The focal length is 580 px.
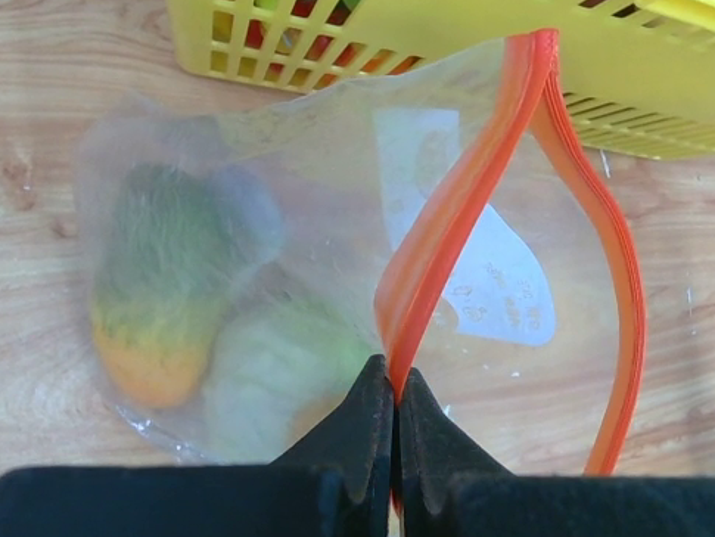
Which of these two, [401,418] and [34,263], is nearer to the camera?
[401,418]

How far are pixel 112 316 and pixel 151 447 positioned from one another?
77 millimetres

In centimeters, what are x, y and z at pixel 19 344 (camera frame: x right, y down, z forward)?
(-17.6, 4.0, 31.0)

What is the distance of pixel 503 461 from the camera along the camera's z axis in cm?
40.5

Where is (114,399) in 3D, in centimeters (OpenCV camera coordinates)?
(-13.4, 7.2, 32.3)

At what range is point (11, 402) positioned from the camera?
1.006 feet

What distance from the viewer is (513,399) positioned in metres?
0.411

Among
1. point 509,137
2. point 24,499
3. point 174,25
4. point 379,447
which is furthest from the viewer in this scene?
point 174,25

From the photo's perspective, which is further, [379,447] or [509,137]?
[509,137]

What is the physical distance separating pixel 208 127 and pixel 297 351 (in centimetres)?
14.2

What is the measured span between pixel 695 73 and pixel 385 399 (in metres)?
0.239

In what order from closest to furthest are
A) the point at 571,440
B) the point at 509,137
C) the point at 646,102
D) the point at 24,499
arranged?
the point at 24,499 → the point at 509,137 → the point at 646,102 → the point at 571,440

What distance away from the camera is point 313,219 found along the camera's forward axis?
13.36 inches

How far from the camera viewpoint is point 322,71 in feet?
1.022

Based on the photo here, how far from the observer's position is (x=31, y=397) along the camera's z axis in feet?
1.016

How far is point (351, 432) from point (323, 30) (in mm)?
208

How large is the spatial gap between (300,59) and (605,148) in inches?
10.02

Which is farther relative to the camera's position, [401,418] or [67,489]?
[401,418]

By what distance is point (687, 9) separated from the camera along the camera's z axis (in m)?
0.181

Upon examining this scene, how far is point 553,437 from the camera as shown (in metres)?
0.421

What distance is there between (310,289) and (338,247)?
1.21 inches

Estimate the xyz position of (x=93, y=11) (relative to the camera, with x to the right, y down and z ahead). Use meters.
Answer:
(-0.144, -0.141, 0.333)

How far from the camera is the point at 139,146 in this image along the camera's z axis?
337 mm
